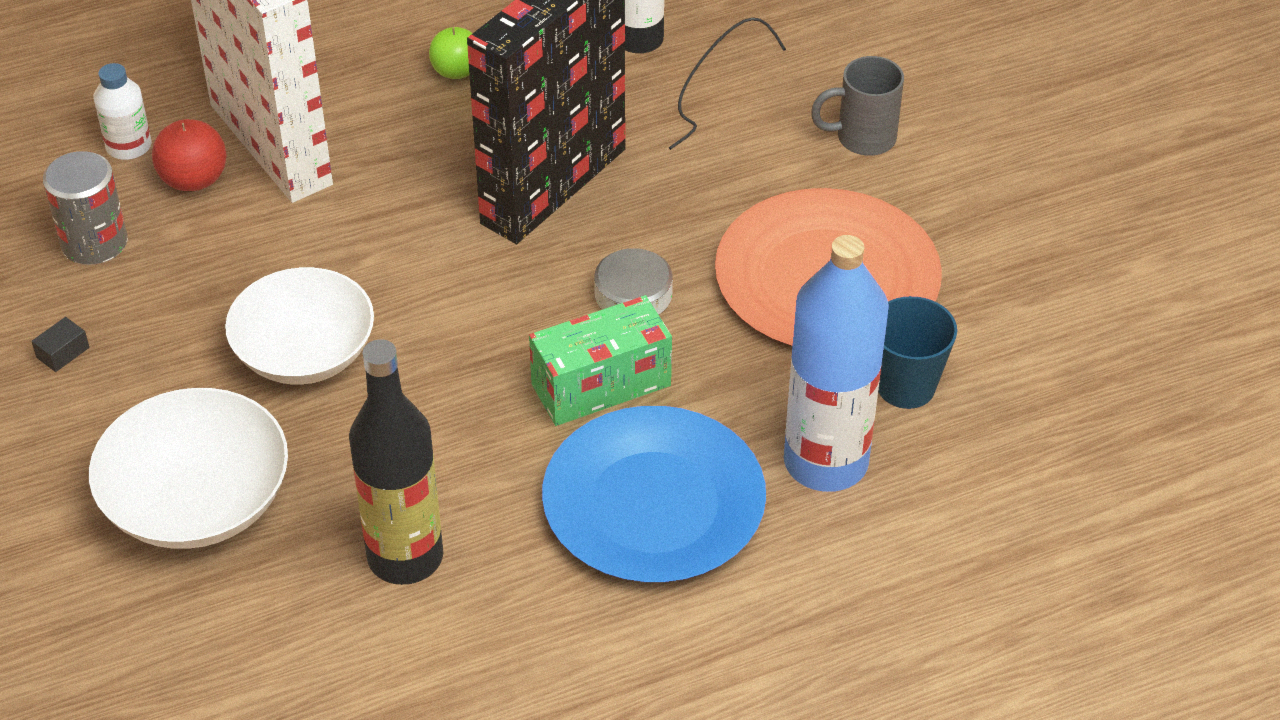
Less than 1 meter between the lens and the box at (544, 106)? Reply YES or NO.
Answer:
NO
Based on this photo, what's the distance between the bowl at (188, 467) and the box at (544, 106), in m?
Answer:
0.54 meters
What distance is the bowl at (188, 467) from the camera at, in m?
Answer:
2.29 meters
